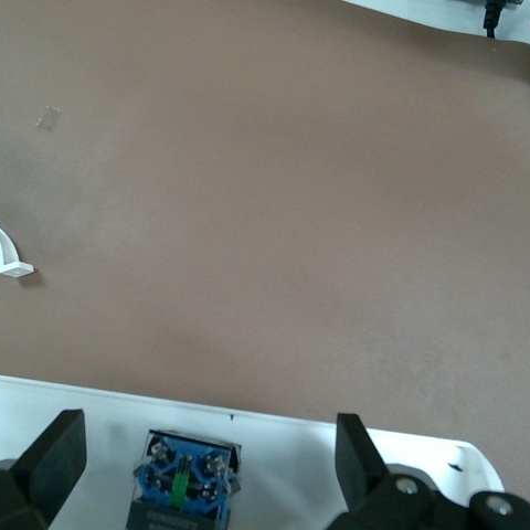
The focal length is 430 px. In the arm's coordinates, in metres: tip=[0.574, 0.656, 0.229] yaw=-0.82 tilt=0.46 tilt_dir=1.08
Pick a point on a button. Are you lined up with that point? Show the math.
Button: at (183, 484)
Spot straight below the gripper: (223, 420)
Error right in the image ≈ -0.012 m
Error up in the image ≈ -0.022 m
Image right, in the arm's axes = (cos(yaw), sin(yaw)) = (cos(-0.82), sin(-0.82)) = (0.682, -0.731)
Image up, in the arm's axes = (-sin(yaw), cos(yaw)) = (0.731, 0.682)
Move = error right × image right + error up × image up = -0.012 × (0.682, -0.731) + (-0.022) × (0.731, 0.682) = (-0.024, -0.006) m
Goal = tip + move = (0.574, 0.656) + (-0.024, -0.006) = (0.550, 0.650) m
Distance to move = √((-0.024)² + (-0.006)²) = 0.025 m
Lined up (within 0.02 m)? 0.025 ≥ 0.02, so no
